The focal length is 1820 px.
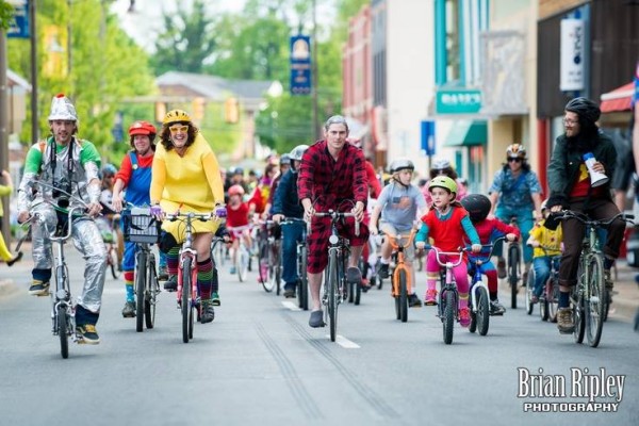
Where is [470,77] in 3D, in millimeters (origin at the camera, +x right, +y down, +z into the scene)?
(4395, -3960, 53188)

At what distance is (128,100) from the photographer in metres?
72.0

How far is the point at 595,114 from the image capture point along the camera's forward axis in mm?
15500

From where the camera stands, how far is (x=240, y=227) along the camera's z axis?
97.8 feet

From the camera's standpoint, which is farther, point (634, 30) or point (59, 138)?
point (634, 30)

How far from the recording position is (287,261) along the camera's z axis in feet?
75.2

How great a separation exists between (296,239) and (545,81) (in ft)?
62.3

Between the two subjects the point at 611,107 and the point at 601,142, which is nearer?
the point at 601,142

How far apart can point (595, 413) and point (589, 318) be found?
15.7 ft

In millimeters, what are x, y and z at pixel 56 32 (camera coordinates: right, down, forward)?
(-8813, -6060, 61219)

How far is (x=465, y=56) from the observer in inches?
2126

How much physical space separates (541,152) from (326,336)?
26.0 meters

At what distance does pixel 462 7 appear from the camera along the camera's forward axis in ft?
180

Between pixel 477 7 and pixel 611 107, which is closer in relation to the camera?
pixel 611 107

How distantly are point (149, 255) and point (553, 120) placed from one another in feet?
81.1

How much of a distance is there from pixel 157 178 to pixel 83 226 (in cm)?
142

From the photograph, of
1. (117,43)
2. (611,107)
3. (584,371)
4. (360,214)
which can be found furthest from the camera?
(117,43)

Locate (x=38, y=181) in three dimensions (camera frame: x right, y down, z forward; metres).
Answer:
(-2.22, -0.25, 14.42)

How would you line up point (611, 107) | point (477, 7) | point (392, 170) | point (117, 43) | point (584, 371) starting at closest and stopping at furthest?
point (584, 371), point (392, 170), point (611, 107), point (477, 7), point (117, 43)

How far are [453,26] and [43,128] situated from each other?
43.7 ft

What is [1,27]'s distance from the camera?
23953mm

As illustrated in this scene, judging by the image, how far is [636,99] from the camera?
9320 mm

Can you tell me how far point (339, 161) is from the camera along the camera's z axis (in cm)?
1594
